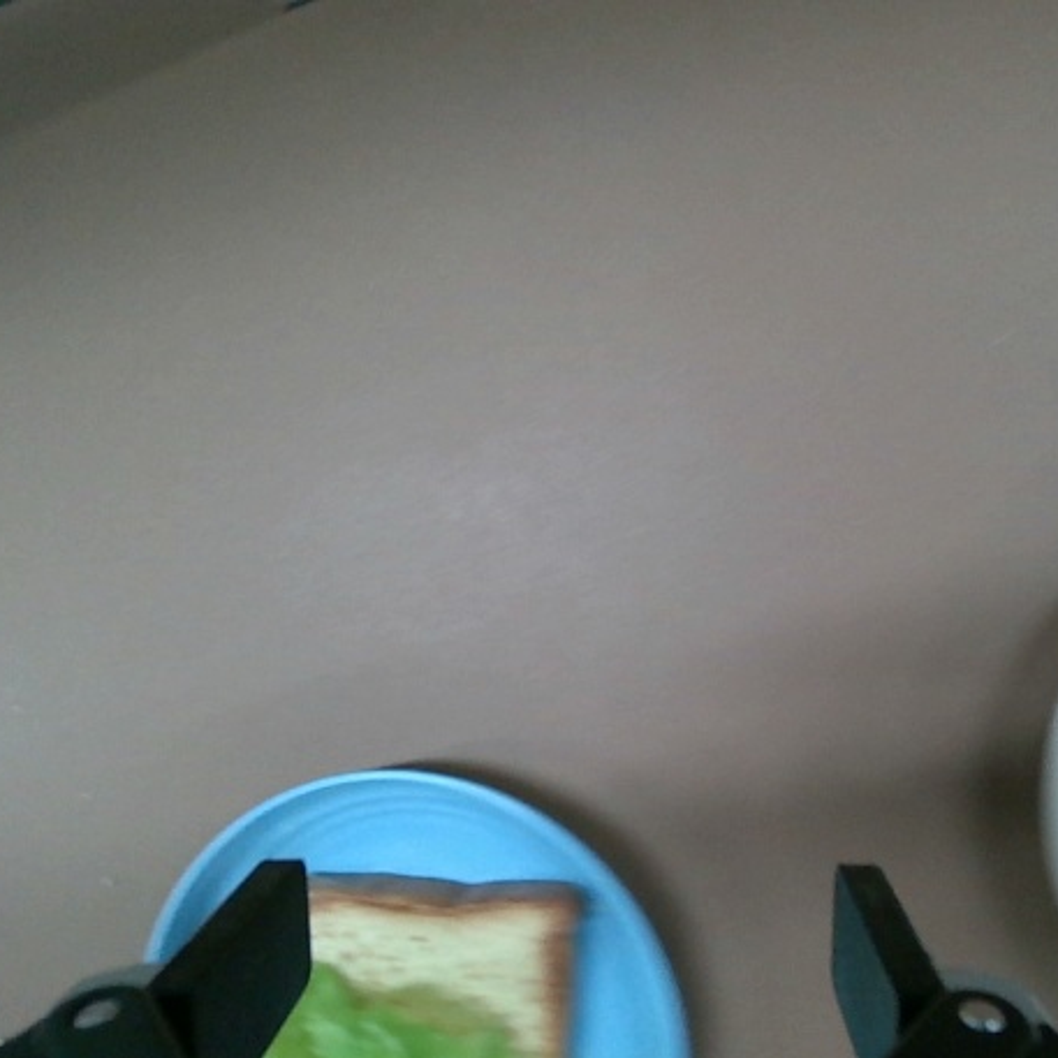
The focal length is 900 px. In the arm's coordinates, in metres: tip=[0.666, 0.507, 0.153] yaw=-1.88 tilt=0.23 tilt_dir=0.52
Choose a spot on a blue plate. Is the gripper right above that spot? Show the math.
Blue plate: at (415, 823)
Where the gripper would land: (681, 743)
Error right in the image ≈ -0.097 m
Error up in the image ≈ -0.029 m
Image right, in the arm's axes = (cos(yaw), sin(yaw)) = (cos(-1.88), sin(-1.88)) = (-0.304, -0.953)
Image up, in the arm's axes = (-sin(yaw), cos(yaw)) = (0.953, -0.304)
Move = error right · image right + error up · image up = -0.097 · (-0.304, -0.953) + (-0.029) · (0.953, -0.304) = (0.002, 0.101) m
New position = tip + move = (0.666, 0.507) + (0.002, 0.101) = (0.668, 0.608) m
Distance to move = √(0.002² + 0.101²) = 0.101 m
Lined up (within 0.02 m)? 0.101 ≥ 0.02, so no
